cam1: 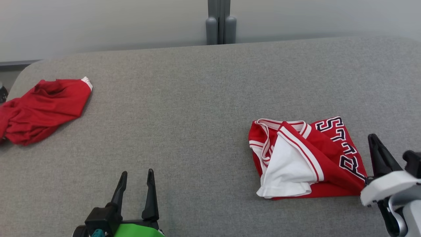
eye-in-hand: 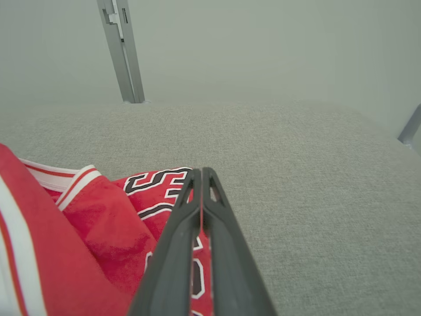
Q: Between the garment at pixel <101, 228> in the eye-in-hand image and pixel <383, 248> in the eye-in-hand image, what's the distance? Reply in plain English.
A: I get 236 mm.
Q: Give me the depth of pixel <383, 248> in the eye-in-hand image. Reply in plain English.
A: Depth: 199 mm.
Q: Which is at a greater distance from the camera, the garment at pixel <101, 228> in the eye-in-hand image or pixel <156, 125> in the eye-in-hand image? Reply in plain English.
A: Probably pixel <156, 125> in the eye-in-hand image.
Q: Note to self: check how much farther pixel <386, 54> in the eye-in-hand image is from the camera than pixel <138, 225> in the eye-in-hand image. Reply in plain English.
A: Pixel <386, 54> in the eye-in-hand image is farther by 499 mm.
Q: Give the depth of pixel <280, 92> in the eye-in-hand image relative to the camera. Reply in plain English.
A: Estimated at 716 mm.
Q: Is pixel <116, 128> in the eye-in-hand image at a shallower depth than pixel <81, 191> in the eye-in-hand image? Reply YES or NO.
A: NO
